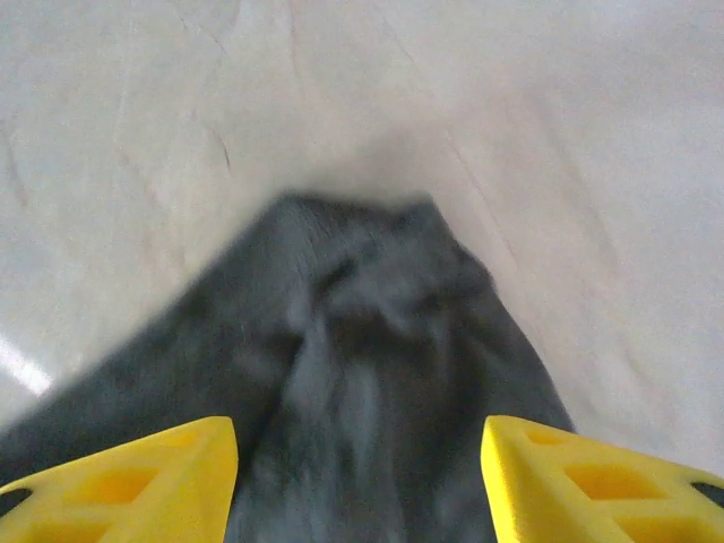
1. Which one is more in the foreground, the point at <104, 108> or the point at <488, 212>? Tell me briefly.
the point at <104, 108>
2. which one closer to camera, the point at <179, 518> or the point at <385, 481>? Tell me briefly.
That's the point at <179, 518>.
3. Please report the distance between the lens and the point at <192, 471>. Round it. Tell me briefly.
About 7cm from the camera.
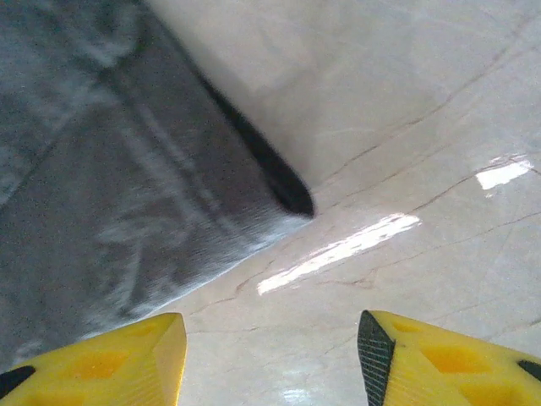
4. Which one is more in the foreground, the point at <139, 101> or the point at <474, 356>? Tell me briefly.
the point at <474, 356>
5. which one closer to camera, the point at <15, 237> or the point at <220, 392>? Tell me briefly.
That's the point at <15, 237>.
6. Please report the distance between the lens and the point at <418, 200>. Round it. Tell me briefly.
About 11cm from the camera.
